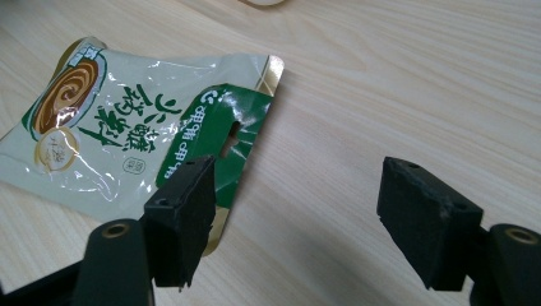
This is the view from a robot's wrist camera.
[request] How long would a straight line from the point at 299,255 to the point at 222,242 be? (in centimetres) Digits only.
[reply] 4.0
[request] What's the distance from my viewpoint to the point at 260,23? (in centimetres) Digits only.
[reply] 21.9
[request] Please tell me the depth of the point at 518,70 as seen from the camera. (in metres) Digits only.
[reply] 0.168
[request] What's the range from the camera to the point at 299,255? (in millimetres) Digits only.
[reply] 135
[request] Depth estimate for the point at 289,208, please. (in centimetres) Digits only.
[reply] 14.7
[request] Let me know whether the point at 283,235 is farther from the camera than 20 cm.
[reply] no
